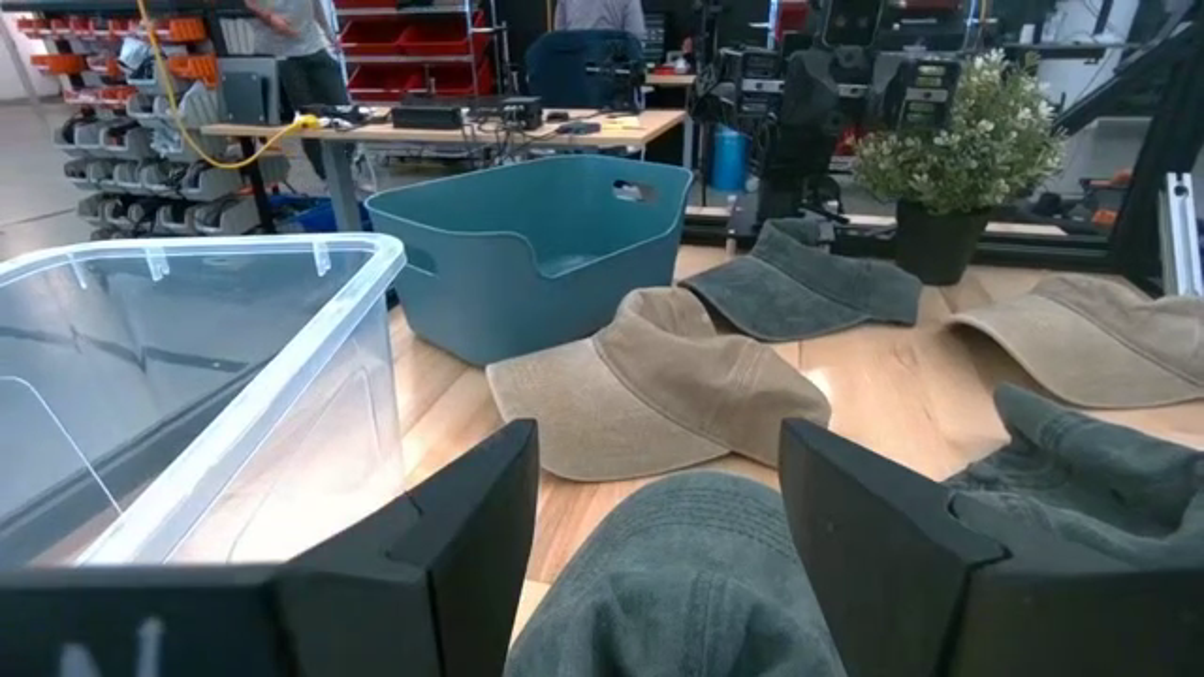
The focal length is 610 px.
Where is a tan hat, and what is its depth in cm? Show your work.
Pixel: (663, 393)
Endpoints: (495, 396), (795, 369)
Span in the image = √((795 - 495)² + (396 - 369)²) = 301 px
Physical span ≈ 18.4 cm
Depth = focal length · physical span / span in the image = 610 · 18.4 / 301 = 37.3 cm
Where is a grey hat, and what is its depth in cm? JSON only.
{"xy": [792, 292], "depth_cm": 54.4}
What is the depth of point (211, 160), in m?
2.420
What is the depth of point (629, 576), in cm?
22.4
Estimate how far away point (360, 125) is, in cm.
219.0
